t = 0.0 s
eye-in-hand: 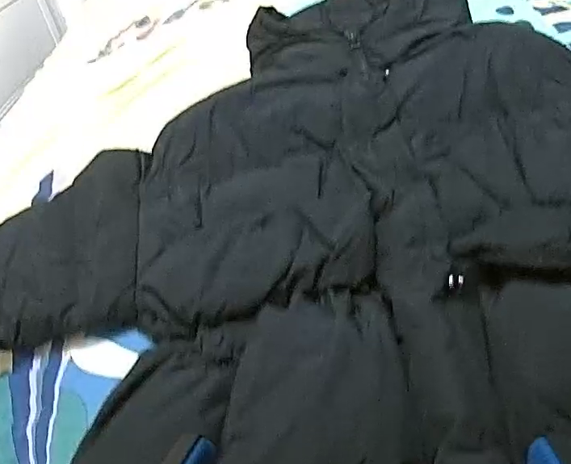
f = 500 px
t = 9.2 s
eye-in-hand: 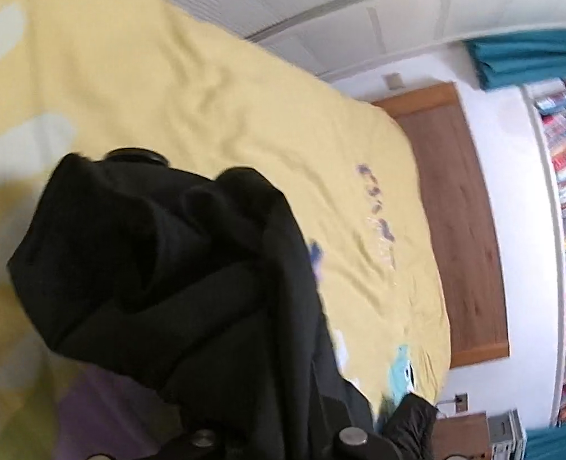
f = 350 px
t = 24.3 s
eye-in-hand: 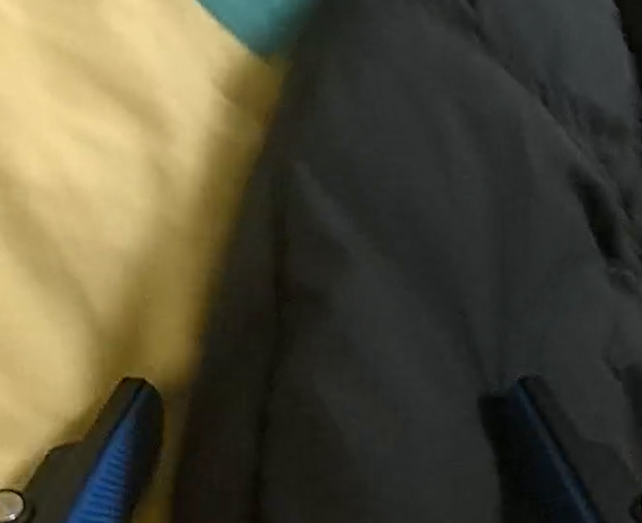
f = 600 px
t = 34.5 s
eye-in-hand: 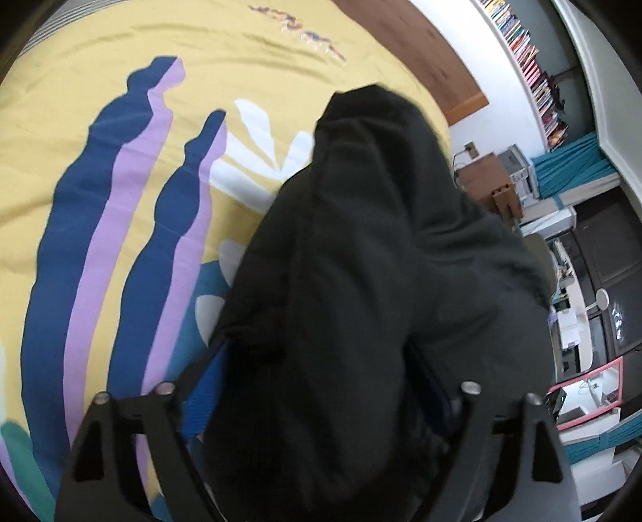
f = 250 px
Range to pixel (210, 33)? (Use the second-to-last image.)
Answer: 140 millimeters
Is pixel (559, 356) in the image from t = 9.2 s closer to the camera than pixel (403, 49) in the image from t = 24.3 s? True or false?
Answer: False
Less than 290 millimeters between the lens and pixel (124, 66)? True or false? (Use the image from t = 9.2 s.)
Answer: True
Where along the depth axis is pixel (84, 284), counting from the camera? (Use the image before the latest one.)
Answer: 114 millimeters
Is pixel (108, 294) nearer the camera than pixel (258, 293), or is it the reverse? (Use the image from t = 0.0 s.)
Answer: Pixel (258, 293)
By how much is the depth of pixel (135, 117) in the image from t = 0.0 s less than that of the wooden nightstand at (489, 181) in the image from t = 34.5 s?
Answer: 746 millimeters
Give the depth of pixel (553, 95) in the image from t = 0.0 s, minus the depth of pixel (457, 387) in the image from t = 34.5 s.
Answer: 328 millimeters
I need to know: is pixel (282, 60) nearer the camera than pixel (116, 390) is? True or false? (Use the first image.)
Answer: False
